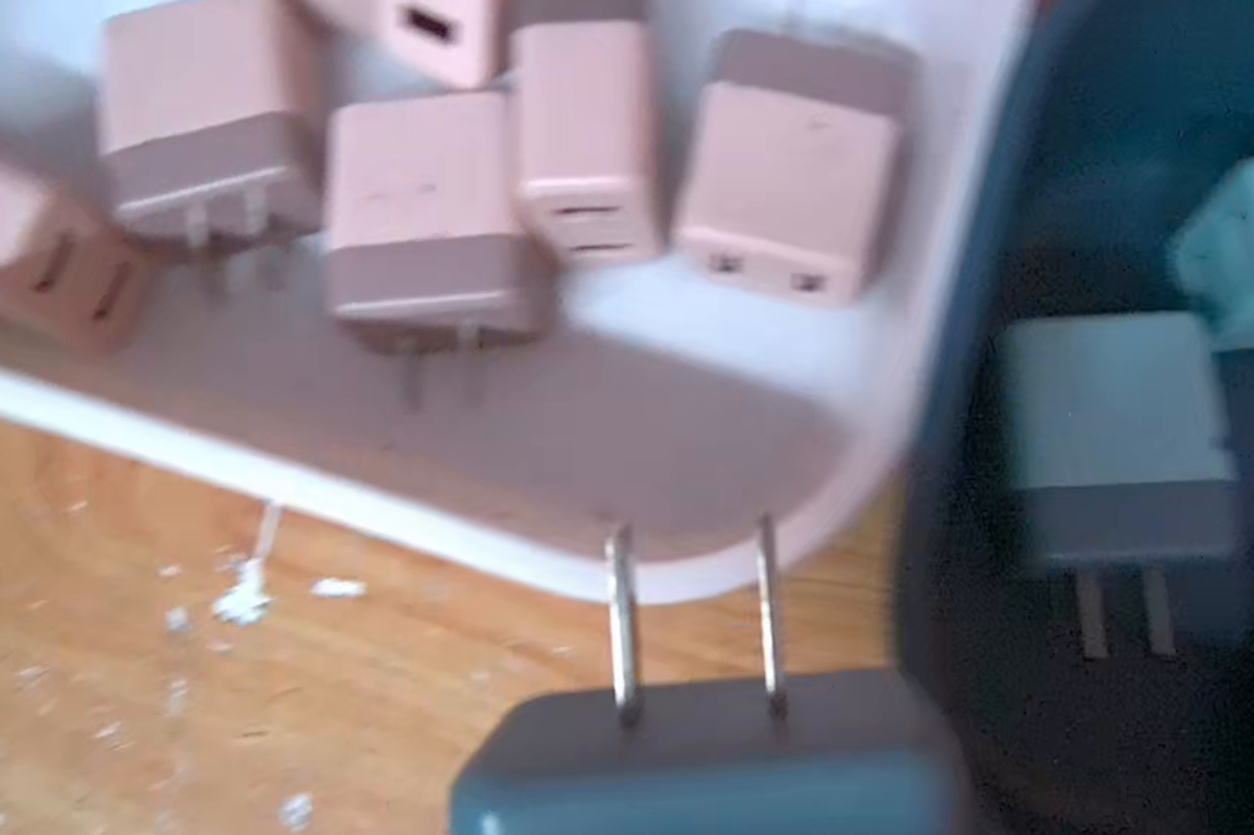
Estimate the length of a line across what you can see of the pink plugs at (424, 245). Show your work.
Actual span ≈ 4.1 cm
Opposite edges: (324, 270), (520, 222)
Span in pixels = √((520 − 324)² + (270 − 222)²) = 202 px
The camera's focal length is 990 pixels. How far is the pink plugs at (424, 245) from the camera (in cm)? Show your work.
Distance from the camera = focal length × actual span ÷ span in pixels = 990 × 4.1 ÷ 202 = 20.1 cm
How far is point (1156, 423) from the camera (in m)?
0.18
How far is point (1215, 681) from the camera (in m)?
0.20
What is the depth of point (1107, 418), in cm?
18.4
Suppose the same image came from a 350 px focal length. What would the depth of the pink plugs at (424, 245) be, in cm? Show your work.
Distance from the camera = focal length × actual span ÷ span in pixels = 350 × 4.1 ÷ 202 = 7.1 cm
